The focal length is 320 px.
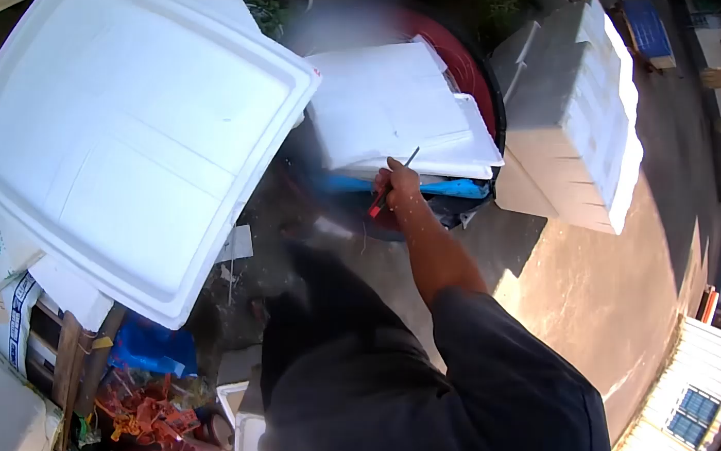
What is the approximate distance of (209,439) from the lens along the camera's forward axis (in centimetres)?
104.3

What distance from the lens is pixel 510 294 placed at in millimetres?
1719

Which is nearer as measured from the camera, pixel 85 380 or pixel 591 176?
pixel 85 380

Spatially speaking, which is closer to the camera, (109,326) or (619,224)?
(109,326)

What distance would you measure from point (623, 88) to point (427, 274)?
1.355 metres

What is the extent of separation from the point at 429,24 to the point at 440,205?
657 mm

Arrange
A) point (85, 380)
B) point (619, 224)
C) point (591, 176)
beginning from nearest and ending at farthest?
1. point (85, 380)
2. point (591, 176)
3. point (619, 224)

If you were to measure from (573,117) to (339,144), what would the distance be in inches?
26.95

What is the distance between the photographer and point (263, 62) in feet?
1.348

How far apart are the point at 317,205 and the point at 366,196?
12.5cm

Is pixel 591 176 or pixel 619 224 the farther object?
pixel 619 224

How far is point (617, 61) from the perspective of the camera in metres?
0.948

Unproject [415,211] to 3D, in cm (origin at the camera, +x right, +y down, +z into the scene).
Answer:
(9.9, -2.6, 56.0)

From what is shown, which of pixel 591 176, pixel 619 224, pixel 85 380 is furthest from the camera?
pixel 619 224

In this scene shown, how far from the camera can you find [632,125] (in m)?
0.876

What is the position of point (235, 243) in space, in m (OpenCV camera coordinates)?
(-0.495, 0.069, 1.186)

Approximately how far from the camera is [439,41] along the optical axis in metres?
0.906

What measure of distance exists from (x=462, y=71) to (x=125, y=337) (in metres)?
1.192

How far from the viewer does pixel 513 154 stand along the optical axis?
3.189 feet

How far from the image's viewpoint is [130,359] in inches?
18.74

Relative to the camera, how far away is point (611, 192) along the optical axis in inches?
33.43

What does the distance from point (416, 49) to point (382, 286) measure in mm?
901

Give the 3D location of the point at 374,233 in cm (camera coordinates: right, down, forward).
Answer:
(3.5, 1.9, 81.3)
